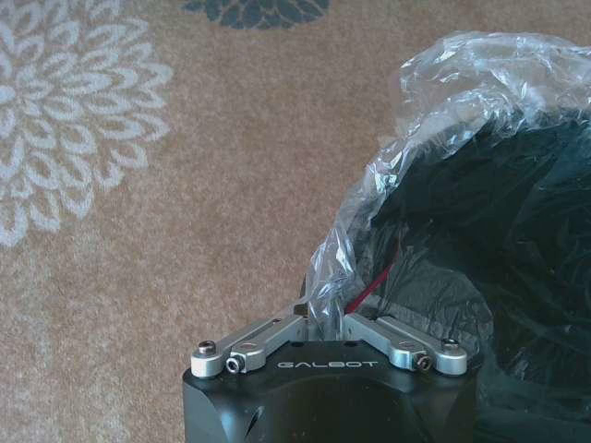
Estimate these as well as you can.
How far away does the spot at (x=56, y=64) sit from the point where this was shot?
About 0.520 m from the camera.
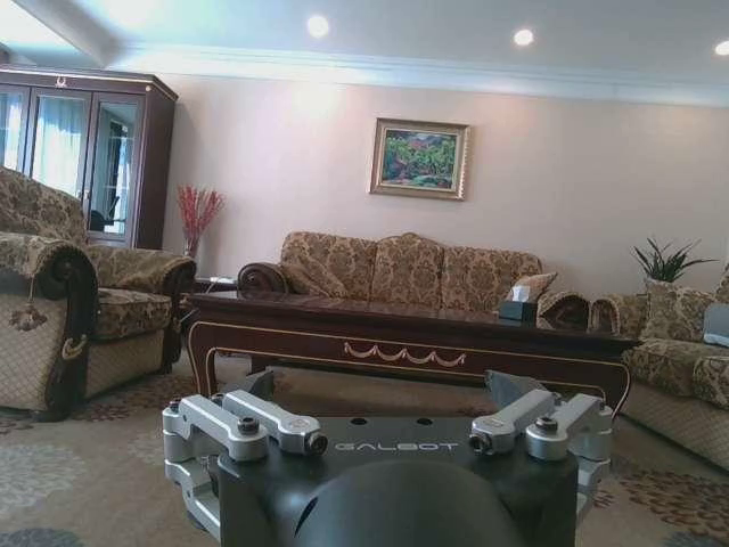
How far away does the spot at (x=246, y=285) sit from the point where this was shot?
About 2.898 m from the camera.
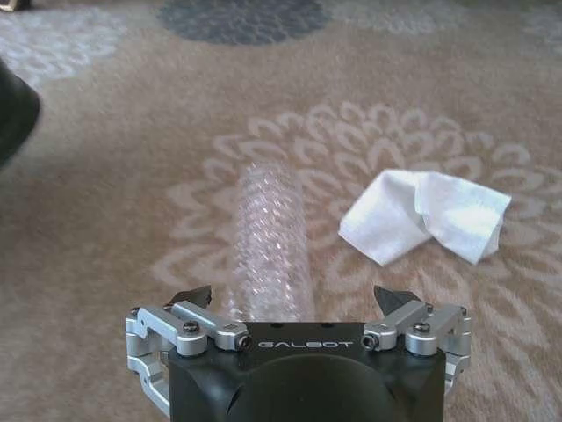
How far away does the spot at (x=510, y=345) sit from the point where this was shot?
About 0.251 m from the camera.
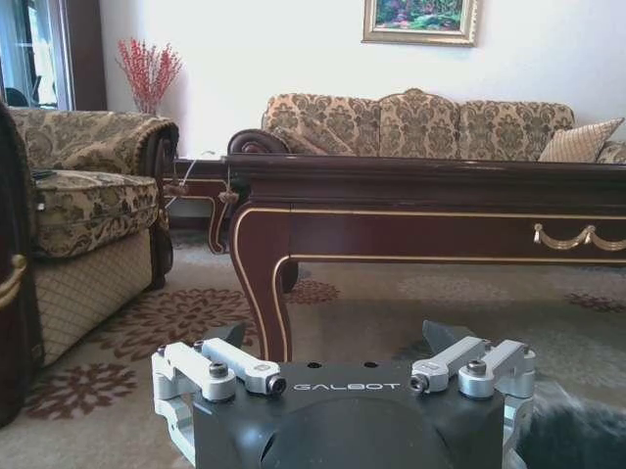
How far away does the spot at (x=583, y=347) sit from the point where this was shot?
About 1.077 m from the camera.
